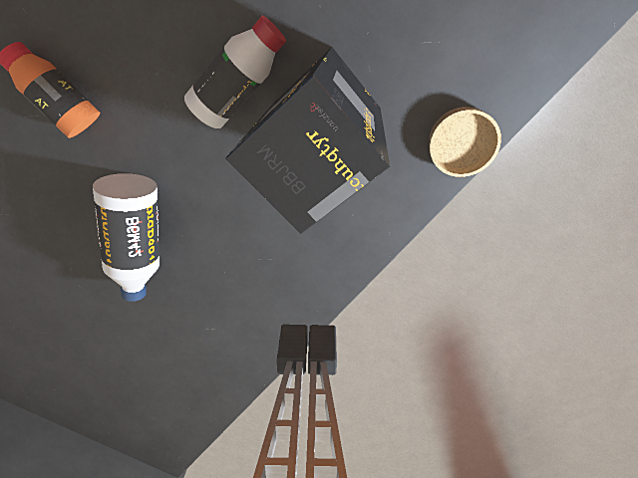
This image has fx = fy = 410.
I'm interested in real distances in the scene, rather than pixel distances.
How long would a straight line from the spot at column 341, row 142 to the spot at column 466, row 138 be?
Roughly 21.6 cm.
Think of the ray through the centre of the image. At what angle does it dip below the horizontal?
Roughly 59 degrees.
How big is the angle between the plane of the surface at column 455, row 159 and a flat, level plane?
Roughly 0 degrees.
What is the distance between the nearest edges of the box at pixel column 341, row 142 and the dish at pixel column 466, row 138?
Roughly 5.7 cm.
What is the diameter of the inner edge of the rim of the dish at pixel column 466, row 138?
Roughly 6.3 cm.
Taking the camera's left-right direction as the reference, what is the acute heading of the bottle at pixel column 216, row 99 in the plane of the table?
Roughly 44 degrees.
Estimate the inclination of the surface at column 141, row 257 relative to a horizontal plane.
Roughly 48 degrees.
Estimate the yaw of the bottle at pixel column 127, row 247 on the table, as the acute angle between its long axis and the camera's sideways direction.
Roughly 80 degrees.
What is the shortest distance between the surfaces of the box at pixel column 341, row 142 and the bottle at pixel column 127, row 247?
Roughly 16.3 cm.
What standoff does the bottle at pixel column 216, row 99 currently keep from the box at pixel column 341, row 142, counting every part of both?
Roughly 2.1 cm.
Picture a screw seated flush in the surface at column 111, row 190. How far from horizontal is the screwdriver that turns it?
Roughly 0 degrees.
